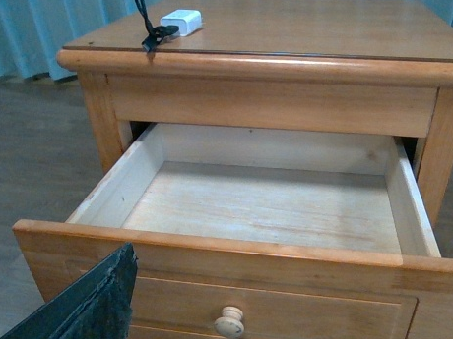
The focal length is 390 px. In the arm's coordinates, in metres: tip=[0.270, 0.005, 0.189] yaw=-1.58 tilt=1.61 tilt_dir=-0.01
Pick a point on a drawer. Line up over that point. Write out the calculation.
Drawer: at (238, 303)
Going straight down, the gripper lands: below the image
Gap right in the image: about -0.031 m
Gap up in the image: about 0.158 m
Image right, in the arm's axes = (cos(yaw), sin(yaw)) = (cos(-1.58), sin(-1.58)) = (-0.009, -1.000)
Image up, in the arm's axes = (-sin(yaw), cos(yaw)) = (1.000, -0.009)
Move = gap right * image right + gap up * image up = -0.031 * (-0.009, -1.000) + 0.158 * (1.000, -0.009) = (0.158, 0.030) m
Goal = tip + move = (0.270, 0.005) + (0.158, 0.030) = (0.428, 0.035) m
Distance to move = sqrt(0.158^2 + 0.030^2) = 0.161 m
Lined up before moving (within 0.02 m)? 0.161 >= 0.02, so no
